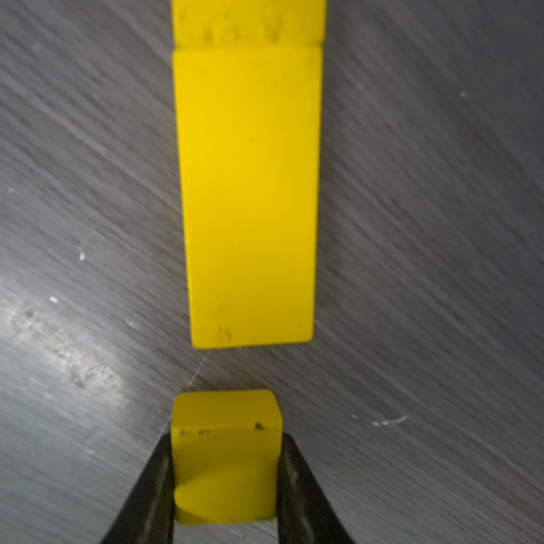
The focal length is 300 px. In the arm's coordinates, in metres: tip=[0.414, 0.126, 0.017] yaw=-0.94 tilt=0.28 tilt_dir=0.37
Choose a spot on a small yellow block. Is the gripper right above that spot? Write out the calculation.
Small yellow block: at (226, 463)
Going straight down, the gripper lands at: (234, 447)
Gap right in the image ~ -0.004 m
Gap up in the image ~ 0.007 m (measured in the arm's xy plane; from this camera angle, the point appears below the landing spot)
Image right, in the arm's axes = (cos(yaw), sin(yaw)) = (cos(-0.94), sin(-0.94)) = (0.590, -0.808)
Image up, in the arm's axes = (-sin(yaw), cos(yaw)) = (0.808, 0.590)
Move = gap right * image right + gap up * image up = -0.004 * (0.590, -0.808) + 0.007 * (0.808, 0.590) = (0.003, 0.007) m
Target = tip + move = (0.414, 0.126) + (0.003, 0.007) = (0.417, 0.133) m
Length of the move = sqrt(0.003**2 + 0.007**2) = 0.008 m
Lined up (within 0.02 m)? 0.008 < 0.02, so yes
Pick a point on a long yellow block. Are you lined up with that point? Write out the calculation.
Long yellow block: at (248, 198)
Going straight down, the gripper lands at: (234, 447)
Gap right in the image ~ 0.001 m
Gap up in the image ~ 0.070 m
Image right, in the arm's axes = (cos(yaw), sin(yaw)) = (cos(-0.94), sin(-0.94)) = (0.590, -0.808)
Image up, in the arm's axes = (-sin(yaw), cos(yaw)) = (0.808, 0.590)
Move = gap right * image right + gap up * image up = 0.001 * (0.590, -0.808) + 0.070 * (0.808, 0.590) = (0.057, 0.040) m
Target = tip + move = (0.414, 0.126) + (0.057, 0.040) = (0.471, 0.166) m
Length of the move = sqrt(0.057**2 + 0.040**2) = 0.070 m
Lined up (within 0.02 m)? 0.070 >= 0.02, so no
